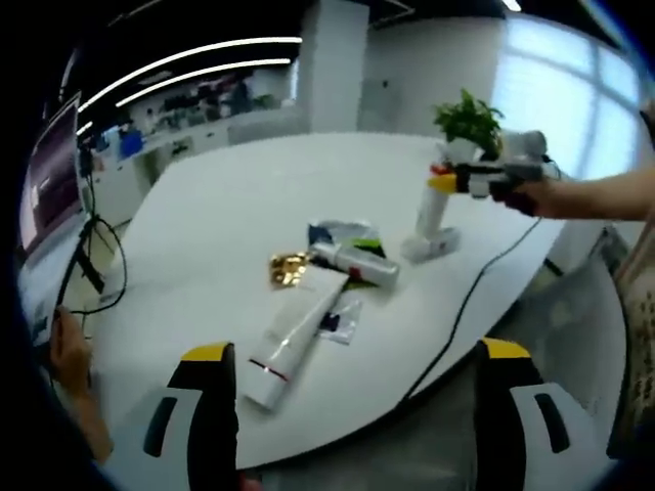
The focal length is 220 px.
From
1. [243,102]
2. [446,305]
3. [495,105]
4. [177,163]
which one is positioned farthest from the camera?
[243,102]

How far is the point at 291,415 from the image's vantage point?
0.516 ft

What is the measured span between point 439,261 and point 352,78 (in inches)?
114.21

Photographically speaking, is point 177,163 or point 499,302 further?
point 177,163

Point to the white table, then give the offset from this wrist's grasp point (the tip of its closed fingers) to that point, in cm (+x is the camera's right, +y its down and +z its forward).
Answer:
[215, 215], offset (-28.3, -12.8, 27.6)

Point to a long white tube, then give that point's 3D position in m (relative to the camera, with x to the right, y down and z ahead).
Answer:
(297, 332), at (-0.051, 0.082, 0.204)

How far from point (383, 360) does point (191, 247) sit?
36.2 cm

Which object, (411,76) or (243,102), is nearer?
(411,76)

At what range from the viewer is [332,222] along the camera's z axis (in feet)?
1.296

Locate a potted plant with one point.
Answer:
(469,118)

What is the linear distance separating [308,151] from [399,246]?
1.984 feet

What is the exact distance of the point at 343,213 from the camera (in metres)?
0.429

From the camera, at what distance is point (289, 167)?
623mm

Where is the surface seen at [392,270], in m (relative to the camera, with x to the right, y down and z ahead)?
(0.056, 0.024, 0.269)

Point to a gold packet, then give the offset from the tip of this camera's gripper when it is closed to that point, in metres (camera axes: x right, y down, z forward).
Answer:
(289, 270), offset (-0.080, -0.024, 0.173)

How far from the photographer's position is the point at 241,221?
387 millimetres

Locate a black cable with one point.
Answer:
(462, 307)

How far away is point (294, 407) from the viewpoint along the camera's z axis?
6.47 inches

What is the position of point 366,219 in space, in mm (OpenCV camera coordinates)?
(36, -62, 417)

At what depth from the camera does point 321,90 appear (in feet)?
6.997

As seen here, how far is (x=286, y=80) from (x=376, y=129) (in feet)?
9.142

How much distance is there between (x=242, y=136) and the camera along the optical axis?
110.5 cm

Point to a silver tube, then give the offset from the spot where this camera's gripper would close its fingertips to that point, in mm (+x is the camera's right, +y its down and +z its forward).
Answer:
(353, 263), offset (10, -35, 156)
